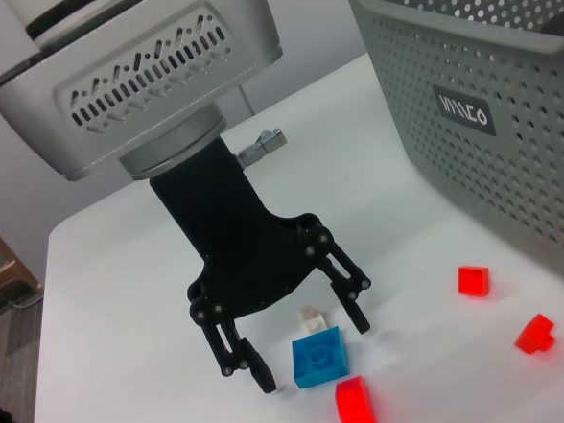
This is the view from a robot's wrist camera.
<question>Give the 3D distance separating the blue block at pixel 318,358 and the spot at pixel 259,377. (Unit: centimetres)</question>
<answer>Approx. 3.7 cm</answer>
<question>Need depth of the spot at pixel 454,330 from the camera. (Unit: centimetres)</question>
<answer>Approx. 34.0 cm</answer>
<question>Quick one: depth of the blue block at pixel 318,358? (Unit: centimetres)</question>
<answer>Approx. 35.0 cm</answer>
